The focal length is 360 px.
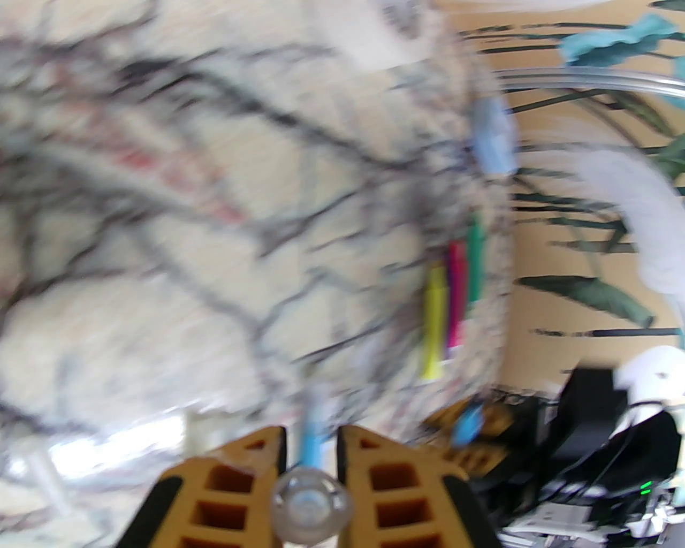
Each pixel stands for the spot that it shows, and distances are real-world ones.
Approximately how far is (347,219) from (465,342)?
0.312 meters

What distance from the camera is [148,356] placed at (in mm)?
133

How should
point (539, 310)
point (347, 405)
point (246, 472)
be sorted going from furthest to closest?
point (539, 310)
point (347, 405)
point (246, 472)

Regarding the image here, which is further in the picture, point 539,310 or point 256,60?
point 539,310

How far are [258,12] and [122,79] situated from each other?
0.089 metres

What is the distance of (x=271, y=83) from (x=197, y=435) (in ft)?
0.589

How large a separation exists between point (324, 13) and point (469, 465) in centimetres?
30.1

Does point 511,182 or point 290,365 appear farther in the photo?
point 511,182

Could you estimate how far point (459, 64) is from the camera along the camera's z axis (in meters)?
0.376

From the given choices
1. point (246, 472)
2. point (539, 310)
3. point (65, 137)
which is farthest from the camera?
point (539, 310)

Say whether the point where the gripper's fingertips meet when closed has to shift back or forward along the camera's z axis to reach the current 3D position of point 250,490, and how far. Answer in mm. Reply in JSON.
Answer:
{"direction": "back", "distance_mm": 22}

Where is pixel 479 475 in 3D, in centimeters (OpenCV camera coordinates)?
(10.8, 13.6, 17.7)

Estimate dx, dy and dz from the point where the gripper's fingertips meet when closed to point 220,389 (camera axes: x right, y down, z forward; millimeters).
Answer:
(-38, 15, 69)

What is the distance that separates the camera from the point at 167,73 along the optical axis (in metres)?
0.126

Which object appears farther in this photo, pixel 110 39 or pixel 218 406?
pixel 218 406

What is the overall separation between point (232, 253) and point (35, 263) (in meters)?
0.089

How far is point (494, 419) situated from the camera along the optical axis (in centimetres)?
20.2

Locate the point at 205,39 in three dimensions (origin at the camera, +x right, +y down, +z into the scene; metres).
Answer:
(-0.049, -0.103, 0.135)

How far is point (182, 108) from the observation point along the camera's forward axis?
5.27 inches

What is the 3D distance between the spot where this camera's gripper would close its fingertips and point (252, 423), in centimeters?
9.8

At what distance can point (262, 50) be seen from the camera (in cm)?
16.0

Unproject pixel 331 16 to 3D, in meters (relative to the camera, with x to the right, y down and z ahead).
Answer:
(0.013, -0.151, 0.179)

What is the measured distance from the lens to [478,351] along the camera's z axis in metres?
0.499

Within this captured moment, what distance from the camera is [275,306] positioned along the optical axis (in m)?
0.183

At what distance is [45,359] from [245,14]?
183mm

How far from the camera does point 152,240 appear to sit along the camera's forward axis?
13.1 cm

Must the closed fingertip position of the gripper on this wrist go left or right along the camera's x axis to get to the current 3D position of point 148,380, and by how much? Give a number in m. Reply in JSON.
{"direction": "left", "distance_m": 0.063}
